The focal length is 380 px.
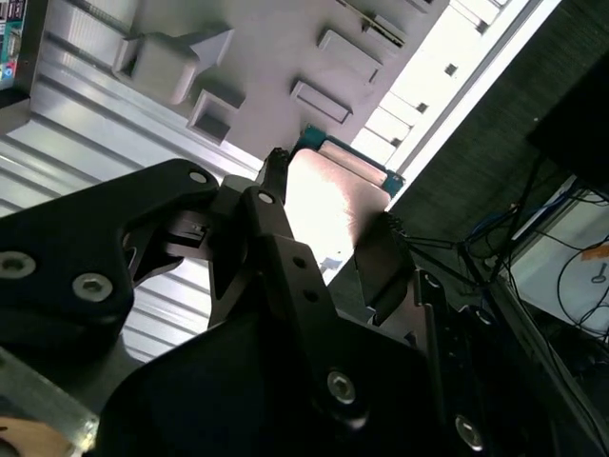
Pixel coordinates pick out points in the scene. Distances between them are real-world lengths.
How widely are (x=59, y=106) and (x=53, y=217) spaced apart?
361 millimetres

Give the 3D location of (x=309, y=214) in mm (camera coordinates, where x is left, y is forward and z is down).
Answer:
(-3, 148, -5)

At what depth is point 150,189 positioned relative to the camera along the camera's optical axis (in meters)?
0.092

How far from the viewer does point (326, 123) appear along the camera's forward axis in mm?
357

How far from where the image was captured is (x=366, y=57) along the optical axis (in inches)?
12.37

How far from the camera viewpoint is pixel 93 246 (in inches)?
2.77

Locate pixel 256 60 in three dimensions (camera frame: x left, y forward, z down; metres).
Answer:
(0.041, 0.329, -0.145)

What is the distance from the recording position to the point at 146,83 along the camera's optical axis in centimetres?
20.7

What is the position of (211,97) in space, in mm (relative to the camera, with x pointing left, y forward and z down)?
(75, 309, -106)

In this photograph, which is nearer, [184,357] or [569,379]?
[184,357]

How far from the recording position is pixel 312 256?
0.301ft

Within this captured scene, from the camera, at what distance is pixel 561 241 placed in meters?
1.253

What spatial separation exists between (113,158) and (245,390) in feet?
1.264

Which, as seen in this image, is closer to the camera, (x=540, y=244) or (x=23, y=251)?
(x=23, y=251)

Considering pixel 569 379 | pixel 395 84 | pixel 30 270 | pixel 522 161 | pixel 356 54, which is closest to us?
pixel 30 270

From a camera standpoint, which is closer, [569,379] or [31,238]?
[31,238]

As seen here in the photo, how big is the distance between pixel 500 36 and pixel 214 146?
10.90 inches

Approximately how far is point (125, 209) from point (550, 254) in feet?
4.907

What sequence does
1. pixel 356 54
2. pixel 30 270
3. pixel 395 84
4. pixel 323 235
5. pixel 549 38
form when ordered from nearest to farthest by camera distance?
pixel 30 270
pixel 323 235
pixel 356 54
pixel 395 84
pixel 549 38

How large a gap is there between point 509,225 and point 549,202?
213 millimetres

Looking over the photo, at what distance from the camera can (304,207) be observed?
0.146m

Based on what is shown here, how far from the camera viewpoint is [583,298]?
1.395 metres

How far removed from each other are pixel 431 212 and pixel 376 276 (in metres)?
1.298
